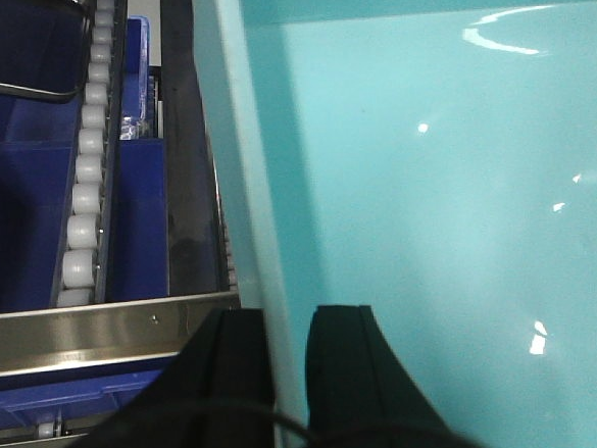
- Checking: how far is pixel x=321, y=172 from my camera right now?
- ~8.1 inches
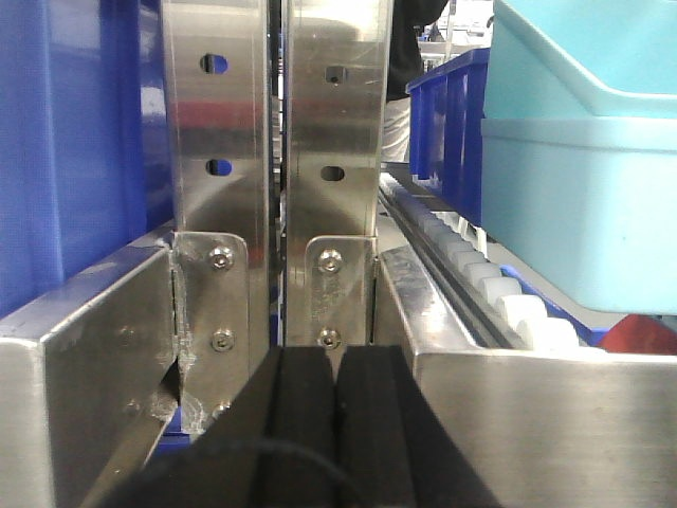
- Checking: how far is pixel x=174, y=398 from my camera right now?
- ~12.1 inches
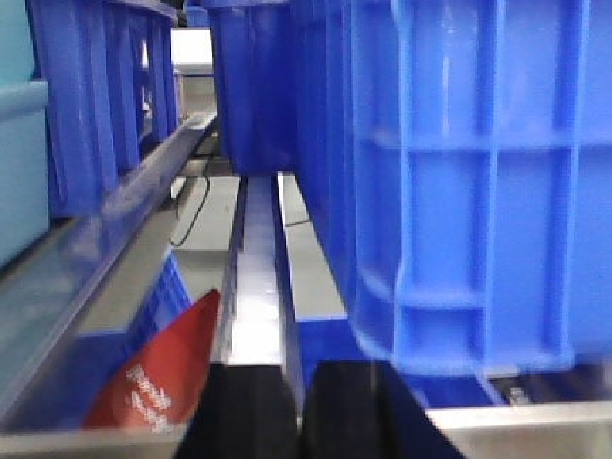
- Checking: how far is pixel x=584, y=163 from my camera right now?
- ~9.4 inches
